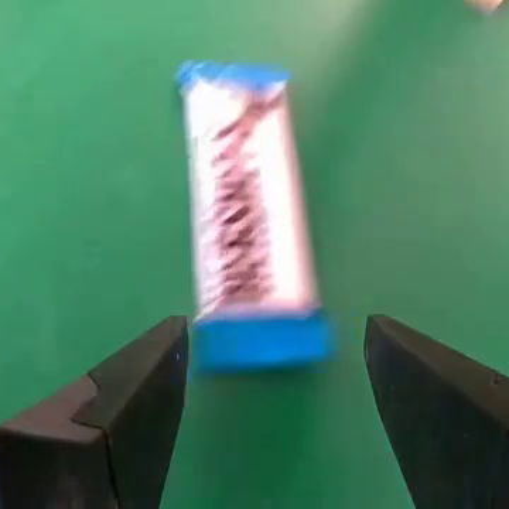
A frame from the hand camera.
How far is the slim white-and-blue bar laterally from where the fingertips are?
left 0.7 centimetres

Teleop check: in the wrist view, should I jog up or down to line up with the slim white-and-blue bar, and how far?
up 2.3 centimetres

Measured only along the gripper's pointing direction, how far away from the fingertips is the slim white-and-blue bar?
about 3.2 centimetres

